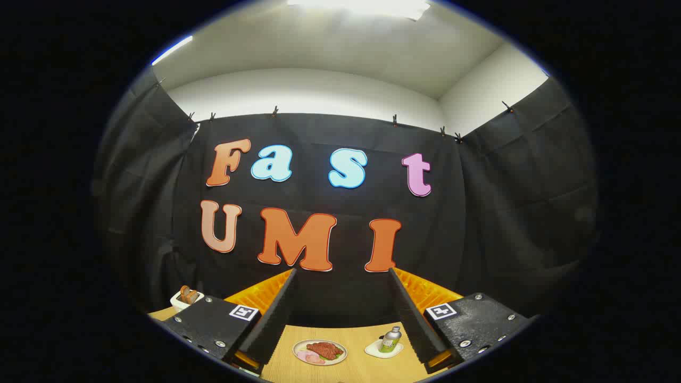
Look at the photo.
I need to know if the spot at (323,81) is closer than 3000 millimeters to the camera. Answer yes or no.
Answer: Yes.
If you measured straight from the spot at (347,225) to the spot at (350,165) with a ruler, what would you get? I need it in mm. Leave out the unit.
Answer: 372
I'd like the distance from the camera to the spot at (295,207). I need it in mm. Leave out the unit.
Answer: 845
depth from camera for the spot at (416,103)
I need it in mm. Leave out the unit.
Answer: 1764
